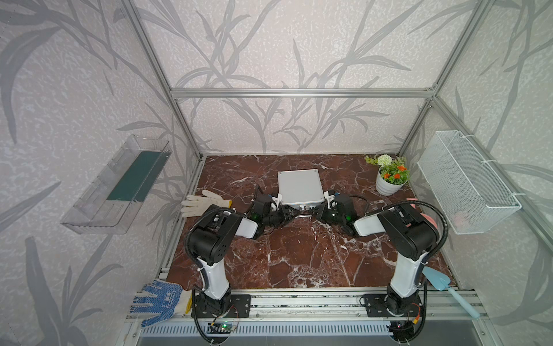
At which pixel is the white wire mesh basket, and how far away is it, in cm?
(479, 204), 61.9 cm
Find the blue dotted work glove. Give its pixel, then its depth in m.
(163, 299), 0.765 m
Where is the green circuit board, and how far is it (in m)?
(228, 326), 0.712 m
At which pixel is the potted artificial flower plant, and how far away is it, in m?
(393, 174), 0.942 m
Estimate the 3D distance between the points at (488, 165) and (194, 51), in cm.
113.6
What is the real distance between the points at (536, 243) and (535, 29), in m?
0.60
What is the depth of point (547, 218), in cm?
56.2
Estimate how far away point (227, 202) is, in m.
1.02
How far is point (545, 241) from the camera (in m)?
0.54
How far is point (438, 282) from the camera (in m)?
0.79
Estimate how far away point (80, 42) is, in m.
0.58
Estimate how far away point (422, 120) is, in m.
1.06
